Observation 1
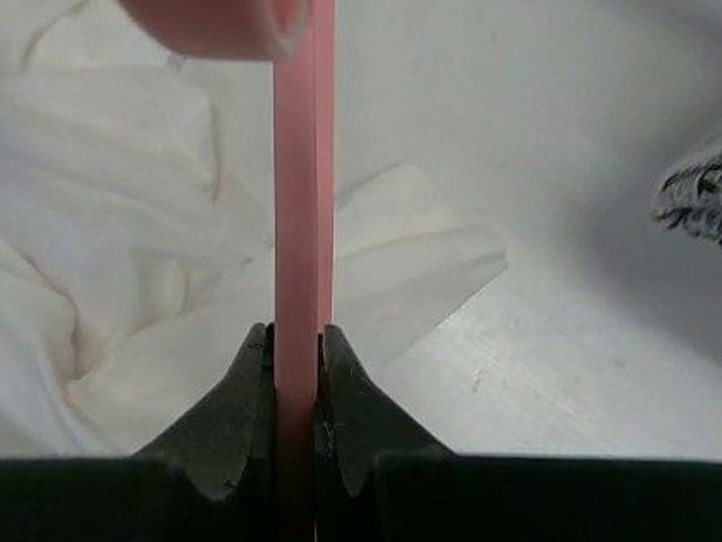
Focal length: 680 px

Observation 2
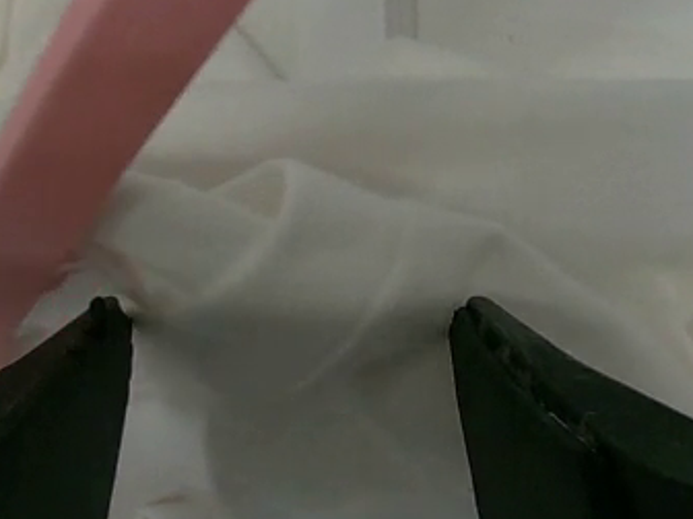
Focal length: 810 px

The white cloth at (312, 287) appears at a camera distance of 14.6 centimetres.
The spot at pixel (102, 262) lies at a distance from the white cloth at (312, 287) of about 3.9 centimetres.
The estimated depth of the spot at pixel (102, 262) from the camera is 14.7 centimetres.
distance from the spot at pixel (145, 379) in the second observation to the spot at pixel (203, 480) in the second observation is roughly 2.4 centimetres
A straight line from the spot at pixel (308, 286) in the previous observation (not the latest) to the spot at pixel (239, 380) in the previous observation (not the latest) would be 1.9 centimetres long.
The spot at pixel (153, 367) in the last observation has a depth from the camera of 15.7 centimetres.
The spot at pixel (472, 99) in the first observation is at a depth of 41.4 centimetres.
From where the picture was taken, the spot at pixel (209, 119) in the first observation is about 40.9 centimetres away.
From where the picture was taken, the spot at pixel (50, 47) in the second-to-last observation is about 39.0 centimetres away.
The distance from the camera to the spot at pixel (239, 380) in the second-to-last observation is 10.8 centimetres.
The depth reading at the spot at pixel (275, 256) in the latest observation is 14.4 centimetres.
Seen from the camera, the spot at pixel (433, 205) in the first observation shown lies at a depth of 40.9 centimetres.
